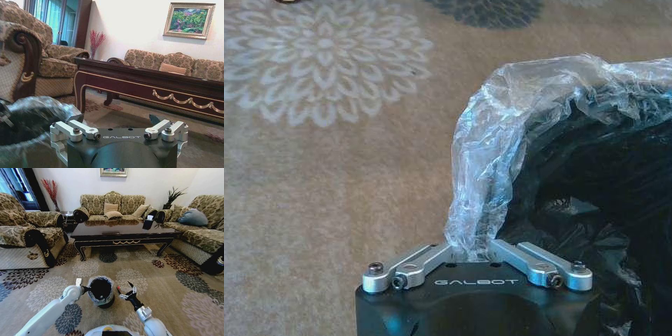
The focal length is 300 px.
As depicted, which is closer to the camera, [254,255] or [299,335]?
[299,335]

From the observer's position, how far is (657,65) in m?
0.193

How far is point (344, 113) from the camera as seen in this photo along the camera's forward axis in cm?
55.1

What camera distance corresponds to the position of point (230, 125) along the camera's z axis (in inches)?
19.65

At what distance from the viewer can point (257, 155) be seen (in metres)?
0.480

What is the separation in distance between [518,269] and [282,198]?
1.371 feet

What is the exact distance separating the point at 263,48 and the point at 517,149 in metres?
0.642

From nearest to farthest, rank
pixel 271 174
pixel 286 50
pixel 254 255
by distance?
pixel 254 255, pixel 271 174, pixel 286 50

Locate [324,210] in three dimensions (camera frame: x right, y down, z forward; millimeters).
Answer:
(-184, 63, 453)

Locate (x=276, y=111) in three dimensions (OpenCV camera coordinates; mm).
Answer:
(-298, -98, 529)

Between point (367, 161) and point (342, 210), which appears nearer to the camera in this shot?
point (342, 210)

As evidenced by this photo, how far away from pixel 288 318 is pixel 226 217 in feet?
0.560

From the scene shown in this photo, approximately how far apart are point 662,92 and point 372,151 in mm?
426

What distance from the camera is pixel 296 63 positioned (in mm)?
594

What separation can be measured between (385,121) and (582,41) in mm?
589

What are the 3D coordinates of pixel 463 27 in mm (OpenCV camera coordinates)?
(39, -348, 745)

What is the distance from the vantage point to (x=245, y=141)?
0.489 metres

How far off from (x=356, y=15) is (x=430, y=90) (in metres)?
0.277

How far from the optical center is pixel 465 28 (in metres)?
0.744

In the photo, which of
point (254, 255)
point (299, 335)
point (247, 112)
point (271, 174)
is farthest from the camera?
point (247, 112)

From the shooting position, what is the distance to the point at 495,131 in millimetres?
155

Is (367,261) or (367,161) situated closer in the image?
(367,261)

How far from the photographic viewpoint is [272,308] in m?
0.378
